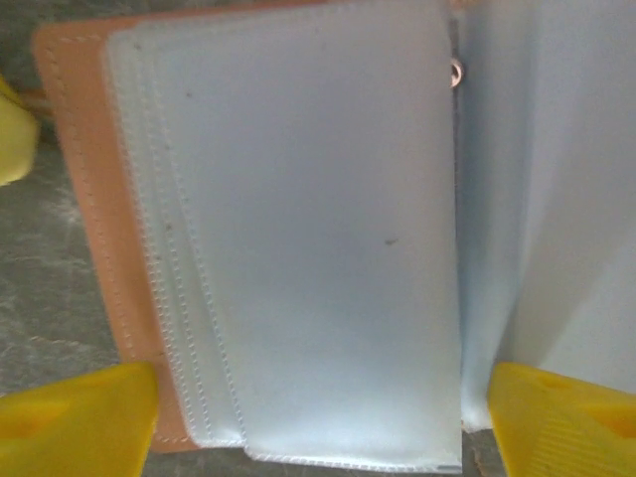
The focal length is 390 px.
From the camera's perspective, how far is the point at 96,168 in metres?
0.084

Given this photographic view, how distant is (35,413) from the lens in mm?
71

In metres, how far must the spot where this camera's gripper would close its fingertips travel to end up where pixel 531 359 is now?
0.054

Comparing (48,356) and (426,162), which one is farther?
(48,356)

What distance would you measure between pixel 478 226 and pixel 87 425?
87mm

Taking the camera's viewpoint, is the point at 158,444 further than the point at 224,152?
Yes

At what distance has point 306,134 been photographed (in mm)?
67

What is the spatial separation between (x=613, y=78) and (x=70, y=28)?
0.111m

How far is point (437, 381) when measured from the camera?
84 mm

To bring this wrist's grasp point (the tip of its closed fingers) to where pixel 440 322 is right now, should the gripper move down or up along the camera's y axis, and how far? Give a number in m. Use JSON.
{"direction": "up", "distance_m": 0.017}

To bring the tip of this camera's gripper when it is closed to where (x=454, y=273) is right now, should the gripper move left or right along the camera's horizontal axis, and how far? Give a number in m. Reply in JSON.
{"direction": "right", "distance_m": 0.027}

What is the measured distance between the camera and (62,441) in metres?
0.061

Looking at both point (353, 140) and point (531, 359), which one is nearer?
point (353, 140)

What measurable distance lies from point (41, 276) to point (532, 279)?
0.122 meters

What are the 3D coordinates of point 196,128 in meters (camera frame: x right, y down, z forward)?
(-0.023, -0.019, 0.069)

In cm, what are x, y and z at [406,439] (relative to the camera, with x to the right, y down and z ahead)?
(1.9, 4.6, 8.7)

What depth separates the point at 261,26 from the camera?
63 millimetres

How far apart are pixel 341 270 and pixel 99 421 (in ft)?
0.172

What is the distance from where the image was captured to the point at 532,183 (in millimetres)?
86

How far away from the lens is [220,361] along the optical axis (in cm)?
8.7

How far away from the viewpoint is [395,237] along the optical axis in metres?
0.071

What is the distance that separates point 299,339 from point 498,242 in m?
0.051

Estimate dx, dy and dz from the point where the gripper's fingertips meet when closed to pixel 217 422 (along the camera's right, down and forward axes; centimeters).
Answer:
(-2.6, 1.0, 0.0)

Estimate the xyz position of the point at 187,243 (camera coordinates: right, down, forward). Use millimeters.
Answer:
(-27, 2, 79)
